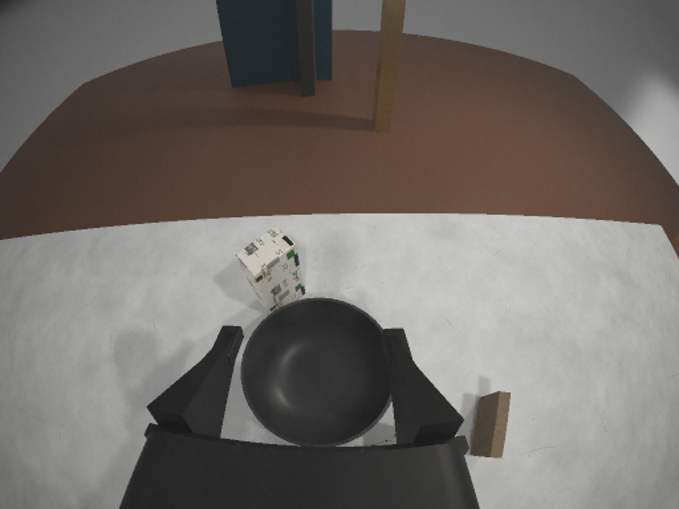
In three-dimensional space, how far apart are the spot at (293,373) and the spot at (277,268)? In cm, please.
roughly 10.6 cm
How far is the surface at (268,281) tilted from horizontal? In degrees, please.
roughly 90 degrees
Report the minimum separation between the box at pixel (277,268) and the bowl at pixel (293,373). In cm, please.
roughly 1.2 cm
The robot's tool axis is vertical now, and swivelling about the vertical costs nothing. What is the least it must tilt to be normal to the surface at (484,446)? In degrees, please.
roughly 89 degrees
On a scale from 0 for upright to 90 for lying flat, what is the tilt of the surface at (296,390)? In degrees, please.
roughly 88 degrees
